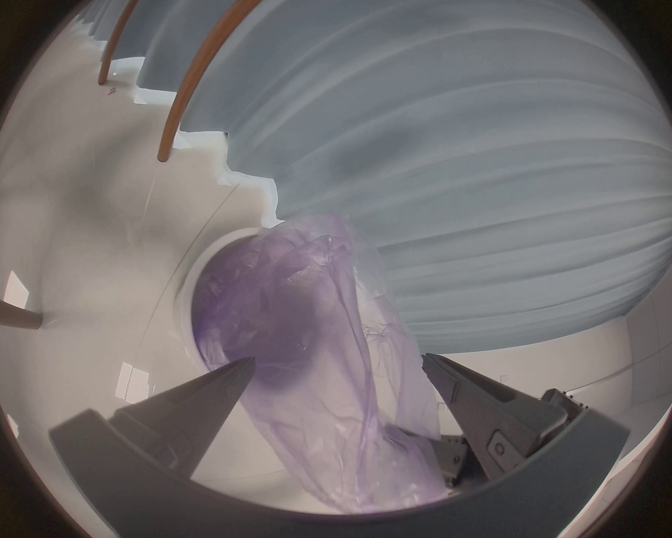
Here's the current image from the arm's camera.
distance camera to point (496, 343) (centimetres): 115.3
front-most of point (171, 301), point (307, 142): point (171, 301)
est. distance point (496, 343) to point (307, 142) (centimetres): 187.0
point (378, 232) depth estimate (centimetres): 52.1
point (443, 264) camera range (centimetres): 57.4
